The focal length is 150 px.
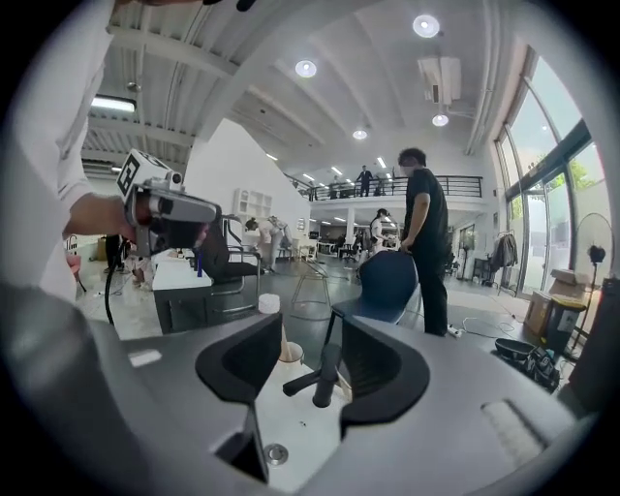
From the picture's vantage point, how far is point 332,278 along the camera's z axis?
3.227 m

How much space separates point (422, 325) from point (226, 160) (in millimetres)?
4681

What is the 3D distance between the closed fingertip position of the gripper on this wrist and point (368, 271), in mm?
1110

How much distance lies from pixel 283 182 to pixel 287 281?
323.0 cm

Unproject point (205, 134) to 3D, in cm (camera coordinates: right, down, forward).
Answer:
(-175.3, -178.3, 168.9)

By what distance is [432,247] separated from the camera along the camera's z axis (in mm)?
920

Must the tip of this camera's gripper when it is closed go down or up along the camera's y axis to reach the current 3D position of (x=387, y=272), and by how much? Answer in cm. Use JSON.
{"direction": "down", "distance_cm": 16.0}

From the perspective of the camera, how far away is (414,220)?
3.019ft

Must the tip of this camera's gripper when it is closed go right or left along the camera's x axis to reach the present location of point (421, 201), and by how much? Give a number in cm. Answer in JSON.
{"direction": "right", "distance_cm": 75.6}

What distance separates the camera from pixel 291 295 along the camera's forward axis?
2.053m

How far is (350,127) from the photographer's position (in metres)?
5.427

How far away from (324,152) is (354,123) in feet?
7.621

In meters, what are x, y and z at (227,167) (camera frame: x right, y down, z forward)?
(-2.064, -1.832, 2.915)

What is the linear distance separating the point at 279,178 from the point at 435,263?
176.44 inches

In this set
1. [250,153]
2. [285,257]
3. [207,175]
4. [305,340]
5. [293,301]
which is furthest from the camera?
[285,257]

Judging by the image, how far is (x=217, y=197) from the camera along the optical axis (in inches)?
113.14

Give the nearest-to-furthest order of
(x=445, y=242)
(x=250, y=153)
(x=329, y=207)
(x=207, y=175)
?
(x=445, y=242)
(x=207, y=175)
(x=250, y=153)
(x=329, y=207)

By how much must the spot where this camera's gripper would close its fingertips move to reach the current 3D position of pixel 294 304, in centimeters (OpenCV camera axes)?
(-24.1, 71.9, 167.0)

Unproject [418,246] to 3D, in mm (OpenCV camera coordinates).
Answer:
(805, 17, 996)

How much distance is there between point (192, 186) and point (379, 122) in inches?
271.29

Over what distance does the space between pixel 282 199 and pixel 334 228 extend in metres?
3.411

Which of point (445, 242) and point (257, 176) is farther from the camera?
point (257, 176)

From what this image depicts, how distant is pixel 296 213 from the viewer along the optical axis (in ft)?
16.472

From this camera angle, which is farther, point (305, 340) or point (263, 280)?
point (263, 280)

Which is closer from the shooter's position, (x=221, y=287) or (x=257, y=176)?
(x=221, y=287)

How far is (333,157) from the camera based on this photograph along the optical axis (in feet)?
23.641

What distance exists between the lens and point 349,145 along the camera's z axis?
631.5 cm
